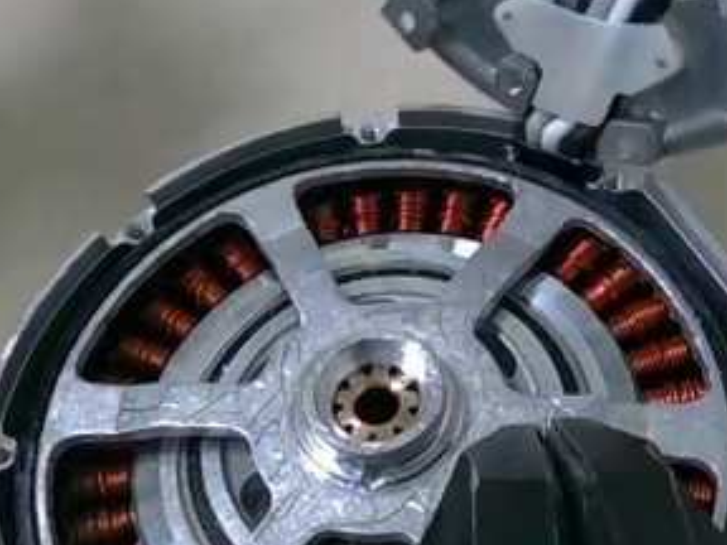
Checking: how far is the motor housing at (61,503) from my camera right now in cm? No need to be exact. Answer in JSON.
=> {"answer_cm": 11}
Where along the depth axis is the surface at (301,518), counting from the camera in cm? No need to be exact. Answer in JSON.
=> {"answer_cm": 10}
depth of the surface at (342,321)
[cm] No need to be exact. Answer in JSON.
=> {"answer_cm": 11}
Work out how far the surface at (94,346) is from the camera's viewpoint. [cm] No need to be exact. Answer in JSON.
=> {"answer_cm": 12}
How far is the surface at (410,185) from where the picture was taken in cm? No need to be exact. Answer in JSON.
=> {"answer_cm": 13}
